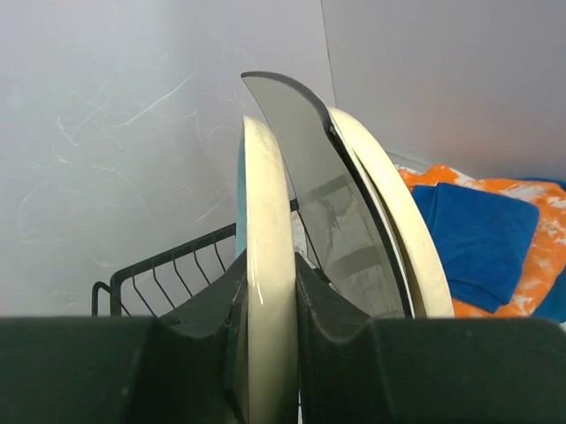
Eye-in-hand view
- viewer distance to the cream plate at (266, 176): 13 cm
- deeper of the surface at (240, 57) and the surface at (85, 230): the surface at (240, 57)
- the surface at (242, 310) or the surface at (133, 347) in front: the surface at (133, 347)
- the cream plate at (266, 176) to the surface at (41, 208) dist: 31 cm
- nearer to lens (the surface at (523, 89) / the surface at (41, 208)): the surface at (41, 208)
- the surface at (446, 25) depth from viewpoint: 46 cm
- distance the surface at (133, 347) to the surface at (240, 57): 49 cm
